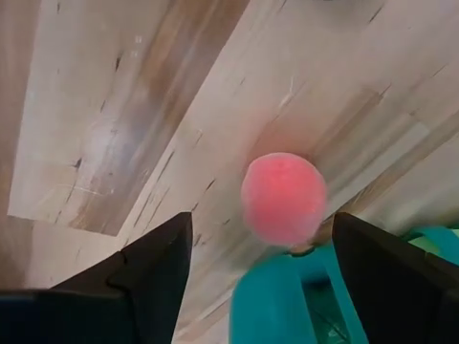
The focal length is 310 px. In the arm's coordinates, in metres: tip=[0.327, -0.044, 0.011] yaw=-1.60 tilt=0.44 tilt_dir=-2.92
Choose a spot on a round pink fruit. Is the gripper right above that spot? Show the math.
Round pink fruit: at (284, 197)
Going straight down, the gripper lands at: (269, 228)
Gap right in the image ~ 0.005 m
Gap up in the image ~ 0.014 m
Image right, in the arm's axes = (cos(yaw), sin(yaw)) = (cos(-1.60), sin(-1.60)) = (-0.029, -1.000)
Image up, in the arm's axes = (-sin(yaw), cos(yaw)) = (1.000, -0.029)
Move = gap right * image right + gap up * image up = 0.005 * (-0.029, -1.000) + 0.014 * (1.000, -0.029) = (0.014, -0.005) m
Goal = tip + move = (0.327, -0.044) + (0.014, -0.005) = (0.341, -0.049) m
Length of the move = sqrt(0.014**2 + (-0.005)**2) = 0.015 m
Lined up (within 0.02 m)? 0.015 < 0.02, so yes
